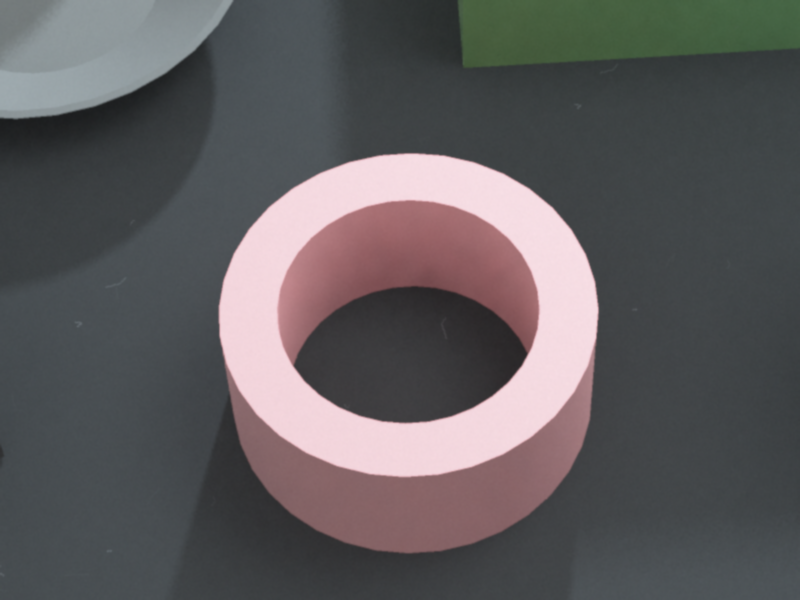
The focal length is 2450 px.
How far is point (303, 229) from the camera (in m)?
0.724
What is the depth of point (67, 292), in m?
0.772
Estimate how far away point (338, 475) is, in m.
0.687
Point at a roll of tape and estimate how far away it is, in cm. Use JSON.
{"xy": [406, 245], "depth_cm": 75.0}
